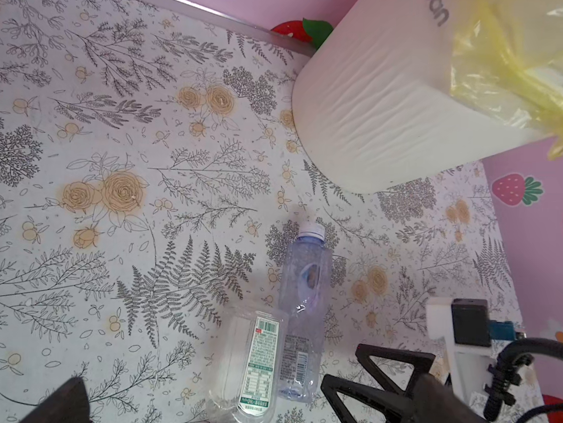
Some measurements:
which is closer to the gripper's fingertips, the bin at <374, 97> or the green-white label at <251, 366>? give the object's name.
green-white label
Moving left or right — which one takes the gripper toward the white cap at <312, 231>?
right
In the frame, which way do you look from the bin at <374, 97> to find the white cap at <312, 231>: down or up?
down
